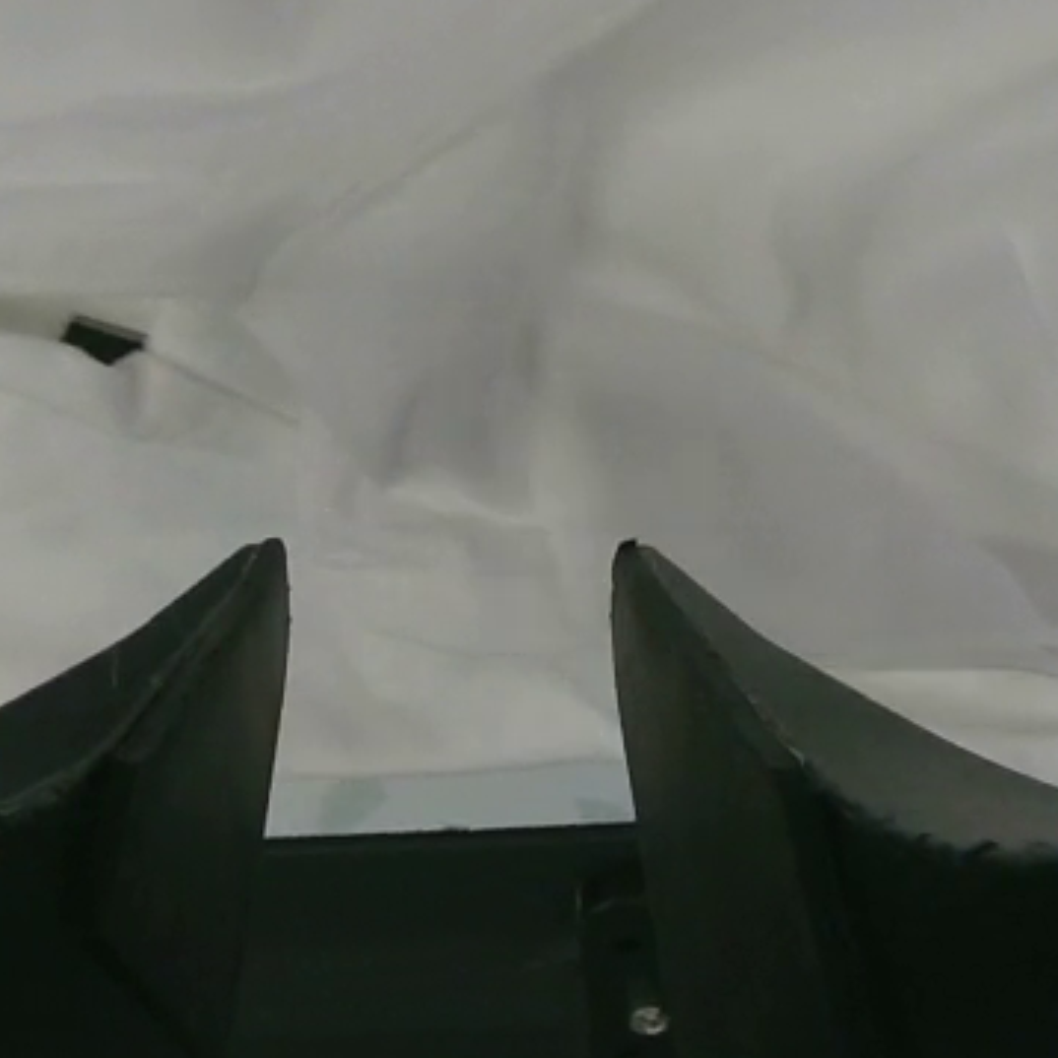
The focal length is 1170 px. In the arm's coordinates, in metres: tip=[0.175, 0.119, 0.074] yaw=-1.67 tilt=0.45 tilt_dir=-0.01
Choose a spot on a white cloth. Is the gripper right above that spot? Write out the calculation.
White cloth: at (778, 143)
Where the gripper would land: (467, 384)
Offset right in the picture ≈ 0.050 m
Offset up in the picture ≈ 0.043 m
Picture right, in the arm's axes = (cos(yaw), sin(yaw)) = (cos(-1.67), sin(-1.67)) = (-0.099, -0.995)
Picture up, in the arm's axes = (-sin(yaw), cos(yaw)) = (0.995, -0.099)
Move = offset right * picture right + offset up * picture up = 0.050 * (-0.099, -0.995) + 0.043 * (0.995, -0.099) = (0.038, -0.054) m
Target = tip + move = (0.175, 0.119) + (0.038, -0.054) = (0.213, 0.065) m
Distance to move = sqrt(0.038^2 + (-0.054)^2) = 0.066 m
Lined up (within 0.02 m)? 0.066 >= 0.02, so no
